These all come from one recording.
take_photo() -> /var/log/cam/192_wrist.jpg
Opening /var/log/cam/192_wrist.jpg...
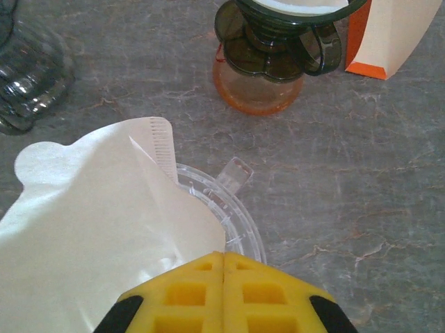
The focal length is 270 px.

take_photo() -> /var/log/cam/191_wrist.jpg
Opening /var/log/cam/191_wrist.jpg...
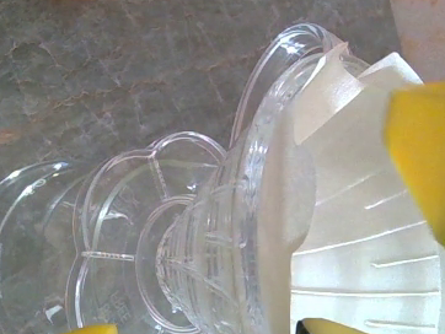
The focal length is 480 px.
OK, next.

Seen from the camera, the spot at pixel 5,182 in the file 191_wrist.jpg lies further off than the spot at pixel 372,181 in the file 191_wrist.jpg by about 0.070 meters.
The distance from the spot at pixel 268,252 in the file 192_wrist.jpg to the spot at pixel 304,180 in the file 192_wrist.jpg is 0.089 meters.
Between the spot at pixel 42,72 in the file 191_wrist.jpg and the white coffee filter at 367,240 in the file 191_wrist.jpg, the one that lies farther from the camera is the spot at pixel 42,72 in the file 191_wrist.jpg.
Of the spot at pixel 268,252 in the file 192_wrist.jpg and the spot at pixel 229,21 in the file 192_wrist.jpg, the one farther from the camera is the spot at pixel 268,252 in the file 192_wrist.jpg.
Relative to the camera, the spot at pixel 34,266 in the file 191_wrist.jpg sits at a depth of 0.233 meters.
